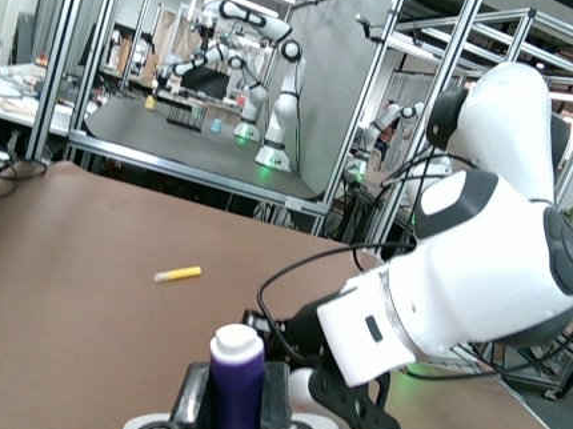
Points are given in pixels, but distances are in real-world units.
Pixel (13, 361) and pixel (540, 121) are 708 mm apart.
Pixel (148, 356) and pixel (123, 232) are 523 mm apart.
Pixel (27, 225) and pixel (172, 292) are 358 mm apart.
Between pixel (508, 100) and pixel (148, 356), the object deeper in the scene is pixel (148, 356).
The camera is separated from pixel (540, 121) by 581 mm.
